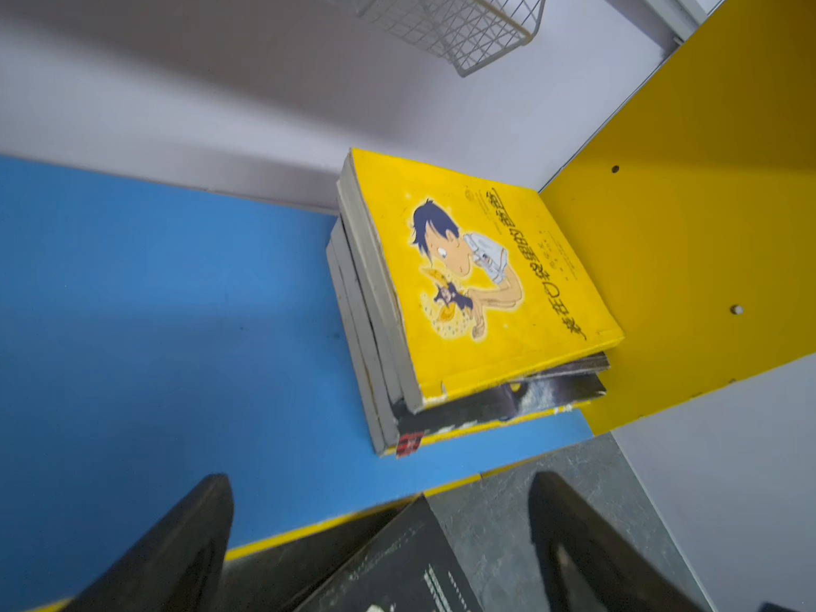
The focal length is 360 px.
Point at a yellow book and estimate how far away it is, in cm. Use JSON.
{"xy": [489, 305], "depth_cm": 22.3}
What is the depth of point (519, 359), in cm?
21.3
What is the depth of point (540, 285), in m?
0.26
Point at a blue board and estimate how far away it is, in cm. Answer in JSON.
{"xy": [106, 344], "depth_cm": 16.8}
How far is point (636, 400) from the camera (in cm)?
27.2
